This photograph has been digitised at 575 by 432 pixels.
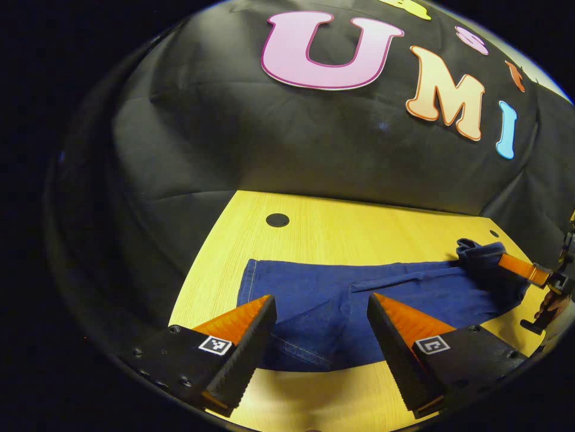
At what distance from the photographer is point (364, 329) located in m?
0.18

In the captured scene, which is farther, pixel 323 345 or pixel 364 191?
pixel 364 191

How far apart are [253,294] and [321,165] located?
1.222ft

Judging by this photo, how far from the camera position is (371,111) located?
1.155 ft

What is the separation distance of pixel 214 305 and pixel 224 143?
0.40m

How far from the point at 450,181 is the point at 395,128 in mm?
293

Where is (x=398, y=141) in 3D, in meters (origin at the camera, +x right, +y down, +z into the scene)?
(0.269, -0.220, 0.392)

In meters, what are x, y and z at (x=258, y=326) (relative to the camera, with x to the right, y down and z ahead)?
(-0.021, 0.074, 0.097)

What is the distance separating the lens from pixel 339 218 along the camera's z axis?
1.473 ft

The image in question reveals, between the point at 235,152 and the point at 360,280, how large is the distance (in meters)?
0.42

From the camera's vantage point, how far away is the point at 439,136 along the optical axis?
0.36 m

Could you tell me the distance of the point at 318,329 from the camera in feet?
0.63

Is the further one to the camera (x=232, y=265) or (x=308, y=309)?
(x=232, y=265)

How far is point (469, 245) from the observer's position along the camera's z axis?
25.5 centimetres

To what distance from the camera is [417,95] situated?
29.8 centimetres

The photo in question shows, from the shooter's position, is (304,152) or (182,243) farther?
(182,243)

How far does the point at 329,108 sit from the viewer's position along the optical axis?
1.181ft
